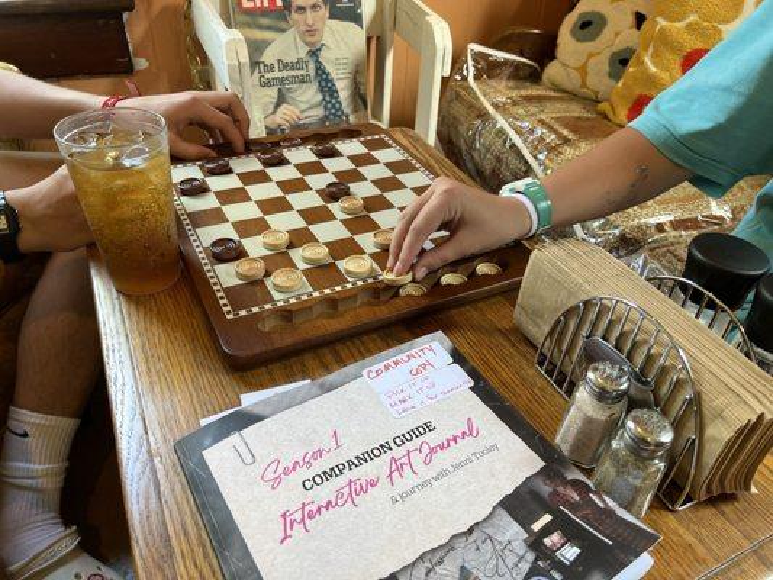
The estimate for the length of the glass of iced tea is 16.9 cm.
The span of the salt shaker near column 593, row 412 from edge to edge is 4.1 cm.
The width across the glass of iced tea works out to 8.2 cm.
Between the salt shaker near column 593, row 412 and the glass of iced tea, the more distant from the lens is the glass of iced tea.
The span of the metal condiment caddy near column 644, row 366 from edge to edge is 18.0 cm.
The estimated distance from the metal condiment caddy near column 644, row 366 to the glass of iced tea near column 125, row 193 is 45.6 cm.
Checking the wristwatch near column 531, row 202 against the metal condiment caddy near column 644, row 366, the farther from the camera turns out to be the wristwatch.
